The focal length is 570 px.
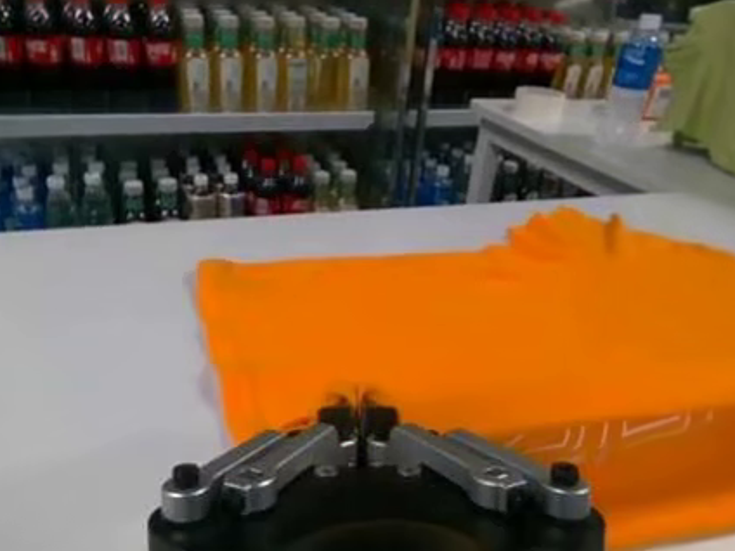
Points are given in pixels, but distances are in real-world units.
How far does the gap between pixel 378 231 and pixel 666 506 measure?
34.5 centimetres

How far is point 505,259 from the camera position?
535 mm

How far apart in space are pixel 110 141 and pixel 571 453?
130.5 cm

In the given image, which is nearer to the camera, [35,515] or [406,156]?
[35,515]

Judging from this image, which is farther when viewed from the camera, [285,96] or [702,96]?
[285,96]

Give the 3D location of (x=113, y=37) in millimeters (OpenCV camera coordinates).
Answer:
(-482, -452, 1039)

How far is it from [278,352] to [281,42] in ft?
3.280

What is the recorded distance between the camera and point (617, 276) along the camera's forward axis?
0.528 m

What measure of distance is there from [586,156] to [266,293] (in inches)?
27.97

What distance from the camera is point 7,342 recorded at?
13.90 inches

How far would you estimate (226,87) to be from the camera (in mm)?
1171

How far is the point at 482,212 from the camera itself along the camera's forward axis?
0.642 meters

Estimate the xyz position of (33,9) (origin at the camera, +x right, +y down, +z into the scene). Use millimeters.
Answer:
(-599, -477, 968)

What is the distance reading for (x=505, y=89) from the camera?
1473mm

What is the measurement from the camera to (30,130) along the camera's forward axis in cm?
102.9

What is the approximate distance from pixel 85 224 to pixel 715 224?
1109 mm

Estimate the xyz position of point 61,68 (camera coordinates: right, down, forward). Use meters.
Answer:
(-0.576, -0.390, 1.023)

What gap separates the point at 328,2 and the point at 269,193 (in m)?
0.548

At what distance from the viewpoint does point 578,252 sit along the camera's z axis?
1.845ft

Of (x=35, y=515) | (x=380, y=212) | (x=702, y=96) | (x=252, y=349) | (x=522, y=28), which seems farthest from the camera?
(x=522, y=28)

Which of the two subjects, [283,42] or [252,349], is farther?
[283,42]

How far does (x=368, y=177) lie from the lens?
1.400 m

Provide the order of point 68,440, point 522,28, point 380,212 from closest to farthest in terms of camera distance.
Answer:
point 68,440 → point 380,212 → point 522,28
